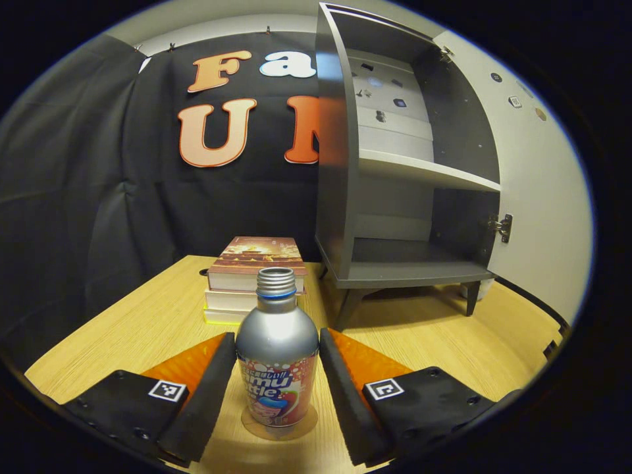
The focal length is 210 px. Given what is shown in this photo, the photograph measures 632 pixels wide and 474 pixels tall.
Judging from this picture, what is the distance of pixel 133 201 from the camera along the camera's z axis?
62.3 cm

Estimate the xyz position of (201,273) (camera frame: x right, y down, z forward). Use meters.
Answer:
(-0.351, 0.130, 0.571)

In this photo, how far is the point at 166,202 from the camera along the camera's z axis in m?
0.678

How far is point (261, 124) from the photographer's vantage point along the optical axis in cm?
64.8

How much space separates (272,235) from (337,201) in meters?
0.458

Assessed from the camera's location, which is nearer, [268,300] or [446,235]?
[268,300]

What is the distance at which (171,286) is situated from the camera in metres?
0.454

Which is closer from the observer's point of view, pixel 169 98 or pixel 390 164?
pixel 390 164

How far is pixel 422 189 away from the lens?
22.23 inches

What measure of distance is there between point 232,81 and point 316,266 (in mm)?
897

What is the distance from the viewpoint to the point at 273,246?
51.2 cm

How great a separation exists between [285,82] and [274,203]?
0.571m

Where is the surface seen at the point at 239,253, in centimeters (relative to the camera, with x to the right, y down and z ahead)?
(-16.8, 4.1, 43.9)

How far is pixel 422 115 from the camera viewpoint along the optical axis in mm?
521

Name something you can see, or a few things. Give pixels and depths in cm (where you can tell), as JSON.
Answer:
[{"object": "round coaster", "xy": [277, 434]}, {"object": "grey cabinet", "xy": [409, 178]}, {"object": "silver bottle", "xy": [277, 342], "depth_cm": 10.9}, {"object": "wooden table", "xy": [146, 328], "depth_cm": 26.7}]

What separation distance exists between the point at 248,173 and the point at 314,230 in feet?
1.097

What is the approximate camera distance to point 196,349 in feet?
0.323

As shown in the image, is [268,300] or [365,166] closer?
[268,300]
